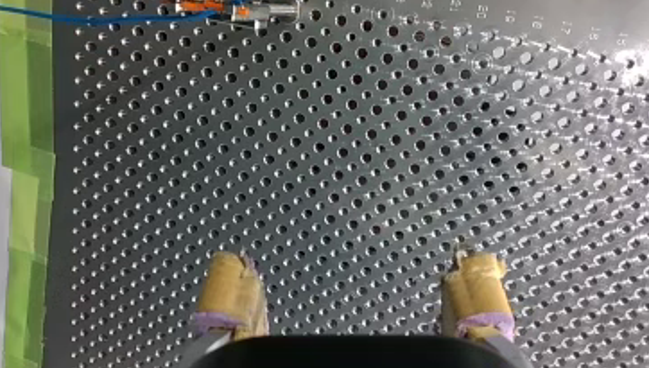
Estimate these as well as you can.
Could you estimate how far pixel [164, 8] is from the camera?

437 millimeters

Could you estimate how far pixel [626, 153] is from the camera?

399 millimeters

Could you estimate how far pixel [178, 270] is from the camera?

505 millimeters

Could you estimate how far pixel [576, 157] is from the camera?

407 millimeters

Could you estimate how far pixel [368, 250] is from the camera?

464 millimeters

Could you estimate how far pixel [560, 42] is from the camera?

384 millimeters

